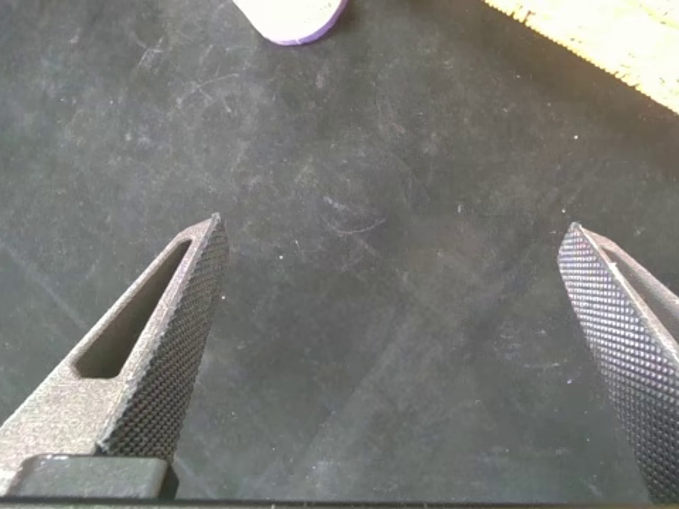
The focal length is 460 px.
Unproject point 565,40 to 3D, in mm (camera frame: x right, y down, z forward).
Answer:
(120, -114, 239)

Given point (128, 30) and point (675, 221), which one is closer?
point (675, 221)

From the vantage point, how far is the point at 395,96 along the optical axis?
0.27 m

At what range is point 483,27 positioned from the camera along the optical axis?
0.26m

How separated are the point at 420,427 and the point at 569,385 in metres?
0.08

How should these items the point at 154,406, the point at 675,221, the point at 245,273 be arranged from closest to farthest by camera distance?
the point at 154,406 → the point at 675,221 → the point at 245,273

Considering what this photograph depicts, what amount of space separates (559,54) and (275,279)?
205 mm

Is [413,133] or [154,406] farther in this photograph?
[413,133]

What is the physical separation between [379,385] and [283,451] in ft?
0.24

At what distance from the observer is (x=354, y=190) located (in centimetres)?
27.3

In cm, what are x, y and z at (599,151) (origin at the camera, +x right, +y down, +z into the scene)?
(13.8, -5.5, 23.8)

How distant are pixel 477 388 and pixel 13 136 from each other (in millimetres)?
358

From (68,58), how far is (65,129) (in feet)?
0.16

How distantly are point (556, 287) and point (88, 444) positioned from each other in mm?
233

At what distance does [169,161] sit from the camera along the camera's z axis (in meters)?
0.30

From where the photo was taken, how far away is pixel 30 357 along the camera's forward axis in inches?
12.82

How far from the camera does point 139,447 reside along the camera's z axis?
0.256ft

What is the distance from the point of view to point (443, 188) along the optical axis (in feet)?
0.85

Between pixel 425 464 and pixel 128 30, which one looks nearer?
pixel 425 464

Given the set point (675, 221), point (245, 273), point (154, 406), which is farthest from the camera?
point (245, 273)

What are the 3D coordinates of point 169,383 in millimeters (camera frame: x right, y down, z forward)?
(-33, 25, 91)

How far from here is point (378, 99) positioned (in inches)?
10.66

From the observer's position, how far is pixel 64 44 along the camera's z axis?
32.7 cm
